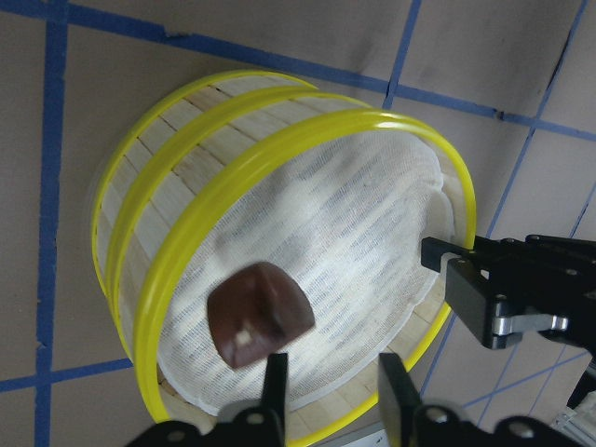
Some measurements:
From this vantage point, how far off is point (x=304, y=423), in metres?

0.301 m.

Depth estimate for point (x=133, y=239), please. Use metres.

0.205 m.

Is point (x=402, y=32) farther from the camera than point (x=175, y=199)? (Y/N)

Y.

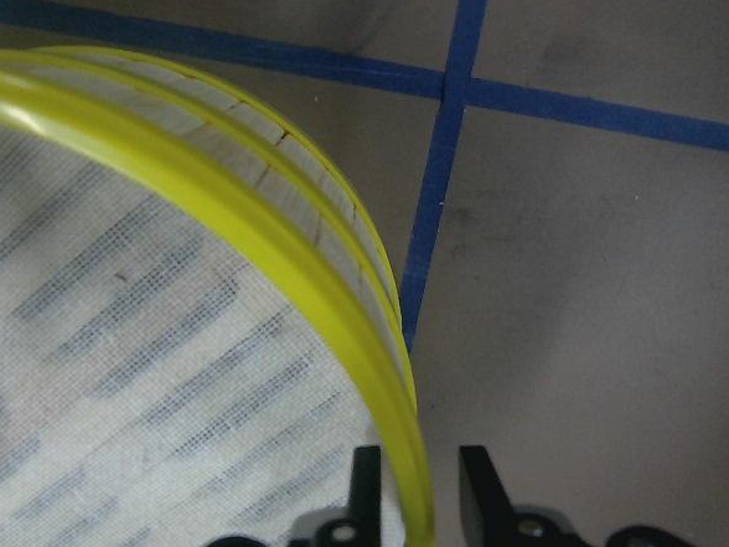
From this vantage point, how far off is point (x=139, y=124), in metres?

0.102 m.

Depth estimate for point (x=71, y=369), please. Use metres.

0.150 m.

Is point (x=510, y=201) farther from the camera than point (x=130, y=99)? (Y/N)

Y.

